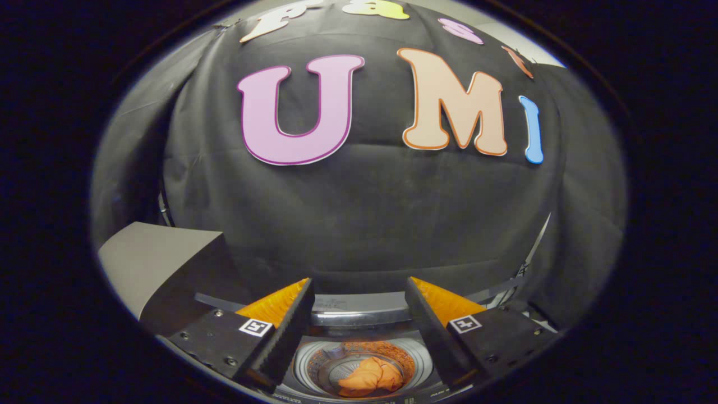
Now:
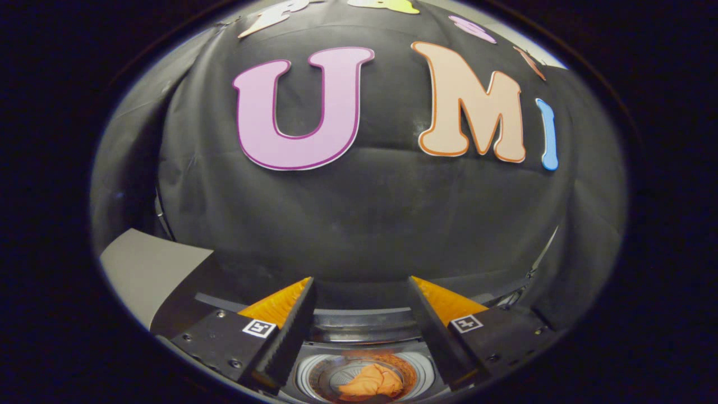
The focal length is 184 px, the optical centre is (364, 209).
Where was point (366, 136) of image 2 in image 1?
[357, 134]
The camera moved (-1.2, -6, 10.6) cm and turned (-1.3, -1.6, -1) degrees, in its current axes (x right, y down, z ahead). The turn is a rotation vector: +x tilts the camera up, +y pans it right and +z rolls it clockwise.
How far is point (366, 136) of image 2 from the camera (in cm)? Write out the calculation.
Same point in image 1: (357, 134)
Lens distortion: too large to triangulate
Estimated depth: about 24.0 cm
